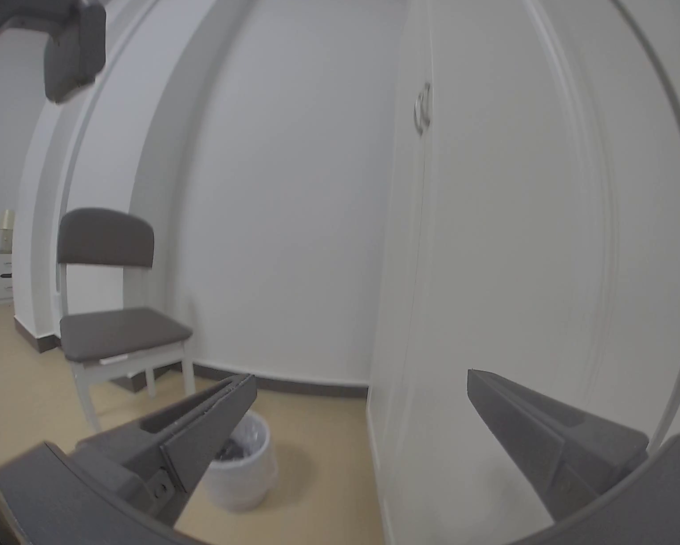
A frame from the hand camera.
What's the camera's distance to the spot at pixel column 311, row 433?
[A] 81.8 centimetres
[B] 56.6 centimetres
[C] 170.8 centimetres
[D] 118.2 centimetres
A
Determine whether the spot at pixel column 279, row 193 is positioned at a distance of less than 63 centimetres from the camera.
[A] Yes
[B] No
B
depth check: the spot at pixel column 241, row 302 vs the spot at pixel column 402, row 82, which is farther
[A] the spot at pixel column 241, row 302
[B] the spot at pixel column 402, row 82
A
